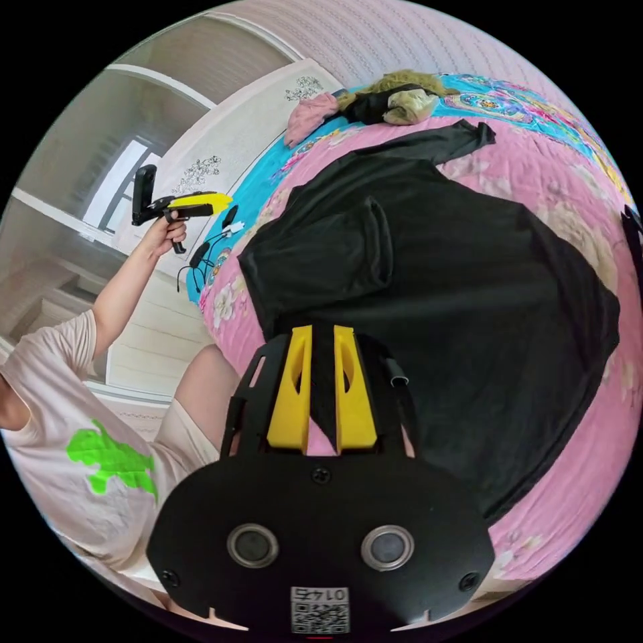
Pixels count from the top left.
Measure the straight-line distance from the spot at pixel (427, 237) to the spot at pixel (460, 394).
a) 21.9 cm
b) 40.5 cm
a) 21.9 cm

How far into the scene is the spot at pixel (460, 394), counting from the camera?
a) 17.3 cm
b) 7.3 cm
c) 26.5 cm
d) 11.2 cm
a) 17.3 cm

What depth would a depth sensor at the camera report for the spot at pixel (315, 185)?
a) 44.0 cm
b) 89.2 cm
a) 44.0 cm

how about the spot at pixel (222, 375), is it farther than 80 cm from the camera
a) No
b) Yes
a) No

